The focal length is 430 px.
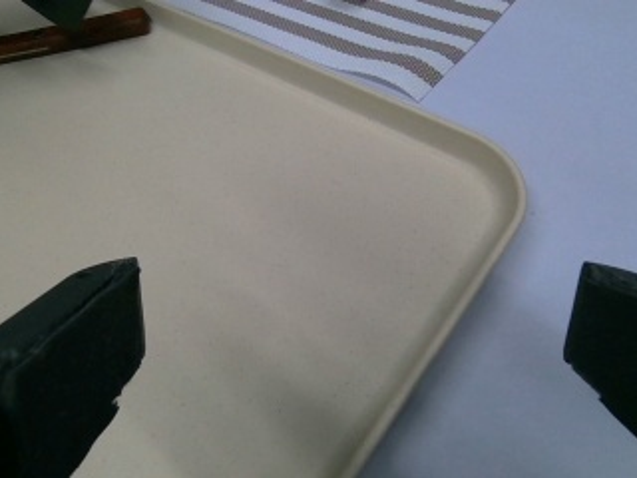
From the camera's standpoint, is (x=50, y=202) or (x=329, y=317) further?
(x=50, y=202)

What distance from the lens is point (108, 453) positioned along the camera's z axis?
5.18 inches

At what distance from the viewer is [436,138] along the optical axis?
186 mm

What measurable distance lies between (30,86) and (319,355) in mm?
224

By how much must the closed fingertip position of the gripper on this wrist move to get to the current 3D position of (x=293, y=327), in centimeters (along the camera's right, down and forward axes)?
(-1.5, 2.4, 3.7)

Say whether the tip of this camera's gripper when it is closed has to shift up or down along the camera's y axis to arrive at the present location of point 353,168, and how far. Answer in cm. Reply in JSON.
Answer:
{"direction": "up", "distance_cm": 3.7}

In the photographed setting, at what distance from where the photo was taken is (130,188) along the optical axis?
190 millimetres

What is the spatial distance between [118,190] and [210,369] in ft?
0.31

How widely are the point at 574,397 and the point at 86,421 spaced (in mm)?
134

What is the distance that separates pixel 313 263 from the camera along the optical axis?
16.2 centimetres

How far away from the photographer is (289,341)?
0.481 feet

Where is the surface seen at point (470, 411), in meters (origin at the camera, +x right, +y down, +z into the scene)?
(0.047, 0.053, 0.133)

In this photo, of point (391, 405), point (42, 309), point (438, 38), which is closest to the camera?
point (42, 309)

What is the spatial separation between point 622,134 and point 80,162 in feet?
0.81

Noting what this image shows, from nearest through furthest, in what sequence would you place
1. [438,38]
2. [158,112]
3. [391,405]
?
1. [391,405]
2. [158,112]
3. [438,38]

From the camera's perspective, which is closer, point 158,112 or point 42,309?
point 42,309

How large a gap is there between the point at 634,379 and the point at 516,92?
171 mm

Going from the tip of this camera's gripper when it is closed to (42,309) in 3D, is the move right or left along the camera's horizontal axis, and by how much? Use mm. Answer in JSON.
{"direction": "left", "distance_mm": 49}

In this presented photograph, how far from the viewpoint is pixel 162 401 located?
13.9cm

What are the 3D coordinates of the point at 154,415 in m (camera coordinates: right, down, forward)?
(-0.053, 0.056, 0.137)

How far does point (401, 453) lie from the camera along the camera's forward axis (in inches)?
5.04

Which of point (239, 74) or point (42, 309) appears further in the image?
point (239, 74)

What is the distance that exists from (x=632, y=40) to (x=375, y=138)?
0.15 metres

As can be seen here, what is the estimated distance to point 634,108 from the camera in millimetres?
200

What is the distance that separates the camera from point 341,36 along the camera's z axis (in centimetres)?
24.7

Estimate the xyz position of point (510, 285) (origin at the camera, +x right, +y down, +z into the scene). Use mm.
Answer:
(68, 17, 156)

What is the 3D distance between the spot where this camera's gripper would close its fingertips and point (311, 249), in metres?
0.05
